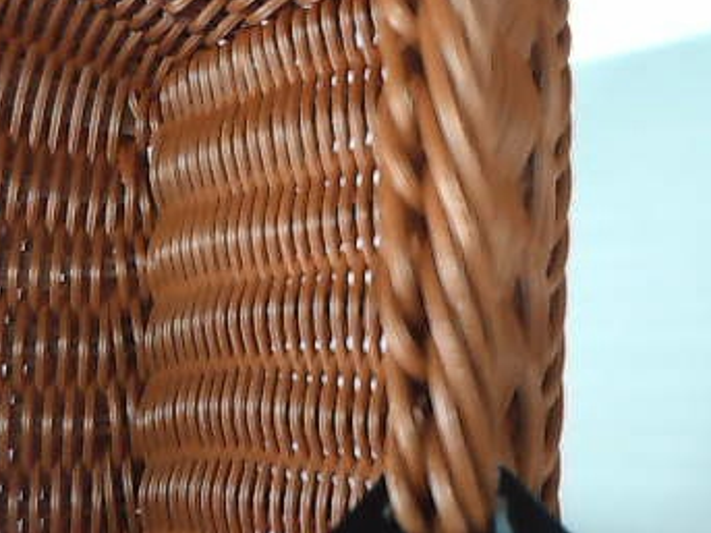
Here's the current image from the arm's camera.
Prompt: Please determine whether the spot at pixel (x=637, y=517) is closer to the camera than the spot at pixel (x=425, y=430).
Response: no

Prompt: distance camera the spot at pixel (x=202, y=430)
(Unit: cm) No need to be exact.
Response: about 24 cm

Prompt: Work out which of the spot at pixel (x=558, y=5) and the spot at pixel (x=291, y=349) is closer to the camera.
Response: the spot at pixel (x=558, y=5)

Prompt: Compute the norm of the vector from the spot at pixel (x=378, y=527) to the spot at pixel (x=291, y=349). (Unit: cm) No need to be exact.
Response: about 11 cm

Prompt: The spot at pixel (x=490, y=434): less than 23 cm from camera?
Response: yes

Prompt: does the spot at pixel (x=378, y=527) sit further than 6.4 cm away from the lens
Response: yes

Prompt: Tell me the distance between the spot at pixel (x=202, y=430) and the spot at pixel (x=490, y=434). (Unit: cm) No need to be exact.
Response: about 14 cm

